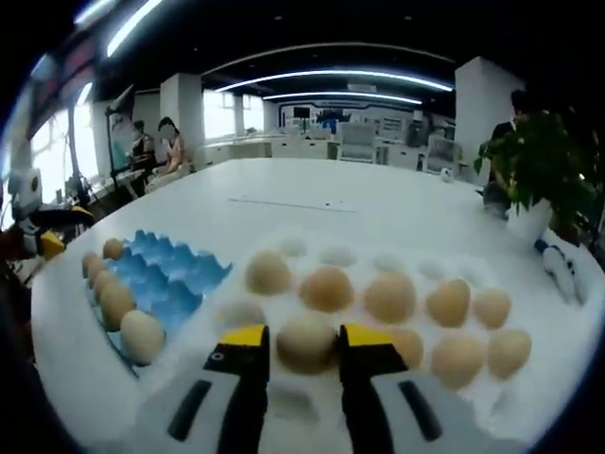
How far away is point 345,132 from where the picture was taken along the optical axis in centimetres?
213.7

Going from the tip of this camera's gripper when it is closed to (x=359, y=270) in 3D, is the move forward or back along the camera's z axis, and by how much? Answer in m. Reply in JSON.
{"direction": "forward", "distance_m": 0.046}

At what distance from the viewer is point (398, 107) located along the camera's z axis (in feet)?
17.224

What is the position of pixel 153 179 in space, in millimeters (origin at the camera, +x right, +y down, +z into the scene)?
(-1675, -607, 1663)

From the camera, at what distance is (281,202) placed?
41.7 cm

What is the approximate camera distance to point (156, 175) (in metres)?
1.721

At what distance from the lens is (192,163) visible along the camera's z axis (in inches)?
76.68

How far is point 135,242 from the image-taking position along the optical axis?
24.6cm

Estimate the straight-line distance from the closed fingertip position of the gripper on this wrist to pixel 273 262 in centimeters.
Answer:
6.0

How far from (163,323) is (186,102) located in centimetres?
458.6

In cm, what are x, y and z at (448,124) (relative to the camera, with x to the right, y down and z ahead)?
(455.1, -348.6, 434.3)

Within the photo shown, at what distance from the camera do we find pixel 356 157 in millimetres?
2264

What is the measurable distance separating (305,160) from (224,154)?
2.478m

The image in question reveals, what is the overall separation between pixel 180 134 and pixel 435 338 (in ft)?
8.041

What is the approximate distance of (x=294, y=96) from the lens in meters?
5.716

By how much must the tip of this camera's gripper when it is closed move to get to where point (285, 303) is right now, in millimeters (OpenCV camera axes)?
(-26, -2, 18)

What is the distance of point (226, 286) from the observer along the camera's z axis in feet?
0.522

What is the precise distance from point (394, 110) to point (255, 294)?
741.7 centimetres

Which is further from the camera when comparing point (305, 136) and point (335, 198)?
point (305, 136)

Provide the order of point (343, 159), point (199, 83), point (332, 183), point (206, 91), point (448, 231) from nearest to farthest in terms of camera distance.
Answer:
point (448, 231) < point (332, 183) < point (343, 159) < point (199, 83) < point (206, 91)

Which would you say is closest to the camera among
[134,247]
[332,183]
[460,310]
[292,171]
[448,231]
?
[460,310]

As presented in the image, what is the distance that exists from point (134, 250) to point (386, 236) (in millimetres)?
386

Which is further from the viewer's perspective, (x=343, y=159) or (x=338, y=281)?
(x=343, y=159)

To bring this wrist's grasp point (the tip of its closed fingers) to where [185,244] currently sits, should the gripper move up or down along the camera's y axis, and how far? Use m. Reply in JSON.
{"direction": "up", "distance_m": 0.042}

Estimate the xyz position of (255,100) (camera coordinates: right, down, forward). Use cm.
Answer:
(-169.6, -457.7, 554.3)

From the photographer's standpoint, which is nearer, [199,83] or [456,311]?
[456,311]

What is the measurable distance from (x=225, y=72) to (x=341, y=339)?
215.58 inches
